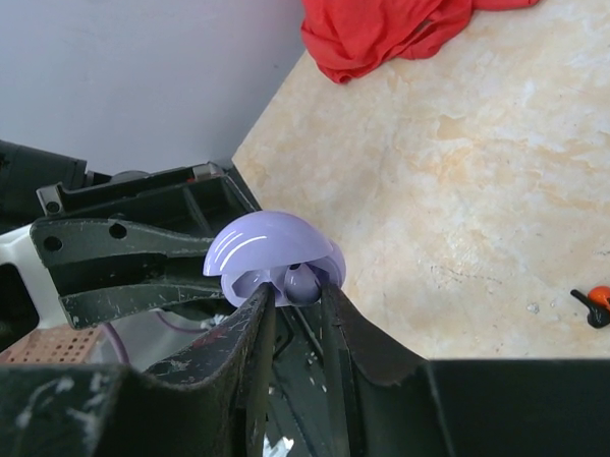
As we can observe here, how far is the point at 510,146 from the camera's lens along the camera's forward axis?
37.0 centimetres

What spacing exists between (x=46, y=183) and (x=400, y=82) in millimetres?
392

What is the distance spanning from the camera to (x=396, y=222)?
433 millimetres

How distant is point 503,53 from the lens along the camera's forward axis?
1.318ft

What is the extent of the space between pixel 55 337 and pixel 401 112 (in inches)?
31.15

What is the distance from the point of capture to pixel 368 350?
0.083m

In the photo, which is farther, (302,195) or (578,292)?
(302,195)

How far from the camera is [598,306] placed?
282 millimetres

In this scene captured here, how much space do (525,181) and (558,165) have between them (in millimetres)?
28

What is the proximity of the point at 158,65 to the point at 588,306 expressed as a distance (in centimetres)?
61.9

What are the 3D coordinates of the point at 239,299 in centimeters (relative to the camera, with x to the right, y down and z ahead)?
(-2.6, 2.9, 16.0)

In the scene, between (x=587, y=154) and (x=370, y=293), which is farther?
(x=370, y=293)

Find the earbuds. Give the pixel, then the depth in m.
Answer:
[599,306], 0.281 m

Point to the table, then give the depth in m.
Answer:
(513,172), 0.361 m

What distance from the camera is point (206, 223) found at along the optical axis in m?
0.192

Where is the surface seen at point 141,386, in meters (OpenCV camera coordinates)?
(-0.015, 0.015, 0.036)

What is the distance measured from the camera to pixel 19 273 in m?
0.208

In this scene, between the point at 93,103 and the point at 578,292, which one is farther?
the point at 93,103

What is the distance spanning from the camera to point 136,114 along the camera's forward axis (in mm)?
639
